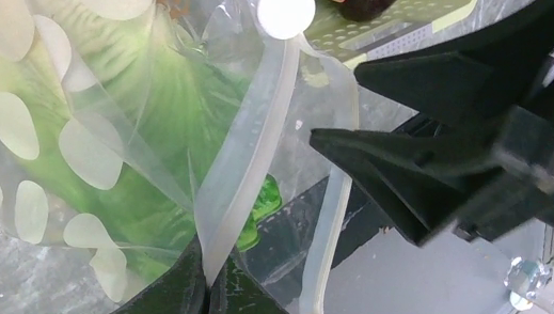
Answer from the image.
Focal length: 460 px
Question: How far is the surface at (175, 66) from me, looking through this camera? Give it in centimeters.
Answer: 17.0 cm.

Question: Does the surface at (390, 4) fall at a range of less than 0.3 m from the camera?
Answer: No.

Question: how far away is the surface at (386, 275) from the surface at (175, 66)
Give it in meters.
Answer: 0.523 m.

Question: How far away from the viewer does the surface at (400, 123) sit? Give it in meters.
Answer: 0.554 m.

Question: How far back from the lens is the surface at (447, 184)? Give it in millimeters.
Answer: 202 mm.

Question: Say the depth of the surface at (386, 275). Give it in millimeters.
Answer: 621 mm.

